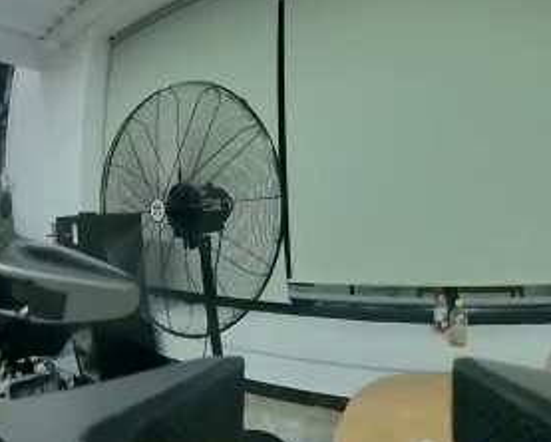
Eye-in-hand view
I want to know how far point <257, 373> is from the camera. A rough figure will do. Reply in plain English. -> The depth is 1.6 meters.
Camera distance of point <378, 4>? A rough figure will do. Reply in plain English. -> It's about 1.3 meters away.
Check whether the distance from the camera to point <199, 184> exceeds 0.7 meters. -> Yes.
Please report the distance between the lens and point <418, 269>. A rough figure will do. Reply in plain English. -> Roughly 1.3 meters.
Tell me which of point <98, 168> and point <486, 88> is more distant from the lens. Reply in plain English. -> Point <98, 168> lies farther out.
Distance, point <486, 88> to point <430, 343>? A rough figure will do. Reply in plain English. -> Somewhere around 1.2 meters.
Could you estimate how far point <430, 343> is from the camera? A rough figure will do. Reply in plain English. -> I'd estimate 1.2 meters.
